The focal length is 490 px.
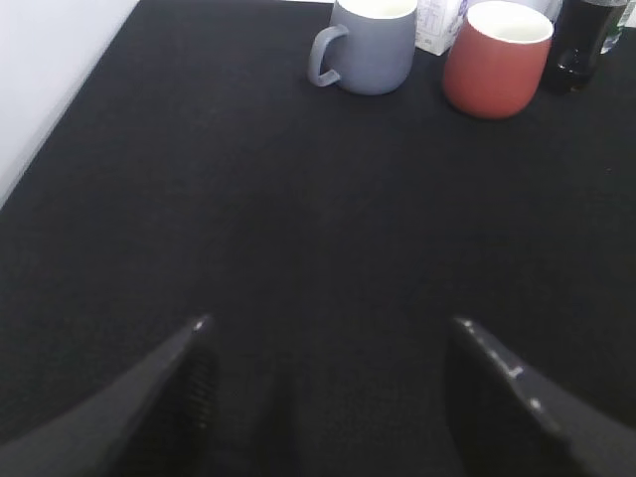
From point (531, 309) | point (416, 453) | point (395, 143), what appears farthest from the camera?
point (395, 143)

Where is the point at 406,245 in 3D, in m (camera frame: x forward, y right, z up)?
(0.357, 0.065, -0.018)

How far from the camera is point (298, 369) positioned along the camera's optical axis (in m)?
0.290

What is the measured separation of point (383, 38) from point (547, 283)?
250 mm

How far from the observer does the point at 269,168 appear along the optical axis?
0.404 m

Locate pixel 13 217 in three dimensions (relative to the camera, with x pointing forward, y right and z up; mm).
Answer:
(356, -220, 3)

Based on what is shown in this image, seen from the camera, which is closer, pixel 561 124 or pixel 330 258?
pixel 330 258

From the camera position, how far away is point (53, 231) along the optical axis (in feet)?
1.143

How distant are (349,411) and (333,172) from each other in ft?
0.647

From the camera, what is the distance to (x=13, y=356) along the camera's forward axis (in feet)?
0.938

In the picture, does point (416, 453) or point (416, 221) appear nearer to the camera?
point (416, 453)

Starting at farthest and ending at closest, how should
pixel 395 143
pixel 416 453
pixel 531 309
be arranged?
pixel 395 143 → pixel 531 309 → pixel 416 453

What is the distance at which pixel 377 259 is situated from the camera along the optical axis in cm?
34.7

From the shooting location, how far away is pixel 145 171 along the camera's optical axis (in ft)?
1.292

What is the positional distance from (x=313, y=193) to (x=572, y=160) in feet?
0.766

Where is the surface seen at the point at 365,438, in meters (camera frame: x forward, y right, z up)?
(0.266, 0.025, -0.117)

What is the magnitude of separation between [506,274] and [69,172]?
13.38 inches

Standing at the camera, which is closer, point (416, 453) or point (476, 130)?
point (416, 453)

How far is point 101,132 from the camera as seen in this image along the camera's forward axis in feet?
1.387

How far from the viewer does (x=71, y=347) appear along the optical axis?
0.291 m

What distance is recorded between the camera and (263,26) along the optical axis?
22.26 inches

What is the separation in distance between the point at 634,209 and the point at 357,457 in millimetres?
301

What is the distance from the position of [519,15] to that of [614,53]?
0.182 m
